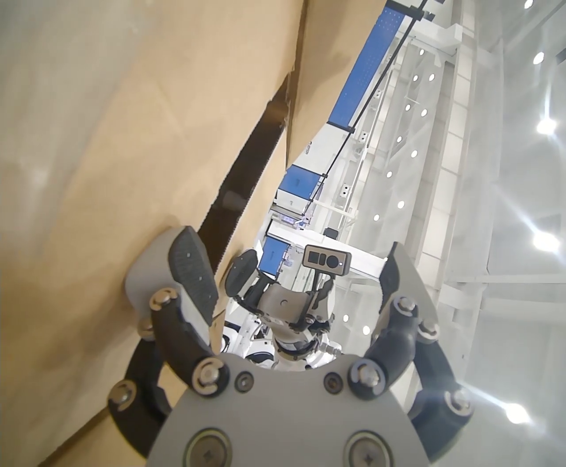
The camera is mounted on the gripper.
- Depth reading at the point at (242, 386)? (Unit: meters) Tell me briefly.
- 0.057 m.
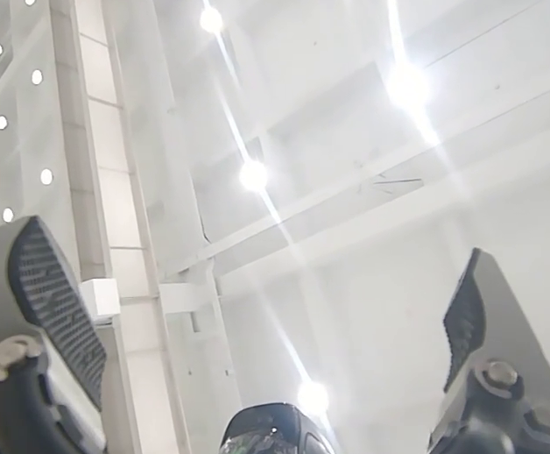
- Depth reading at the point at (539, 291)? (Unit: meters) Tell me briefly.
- 3.959 m.
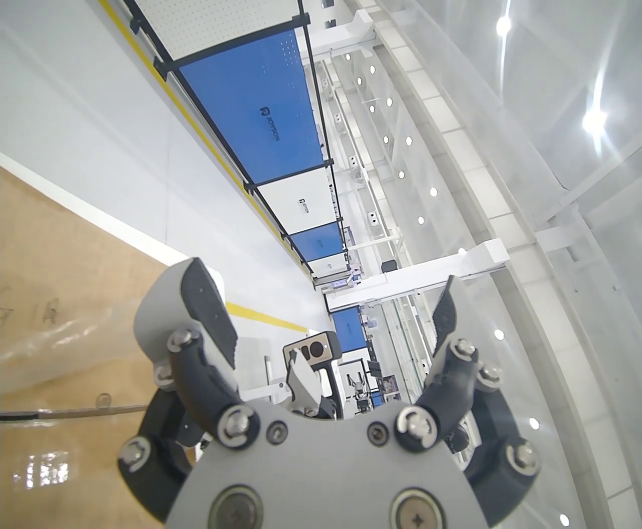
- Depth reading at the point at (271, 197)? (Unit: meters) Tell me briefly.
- 3.294 m.
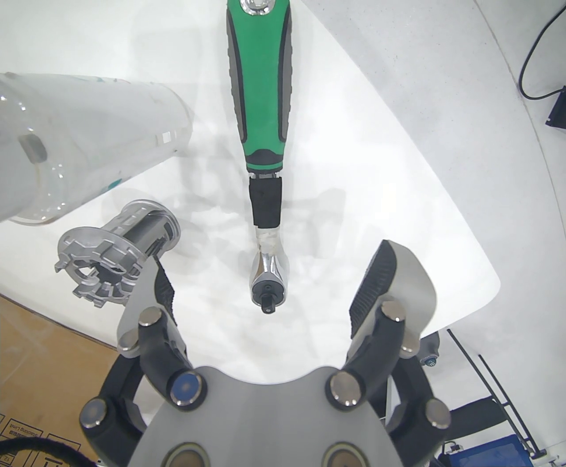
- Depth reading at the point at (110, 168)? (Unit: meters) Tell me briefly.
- 0.066 m.
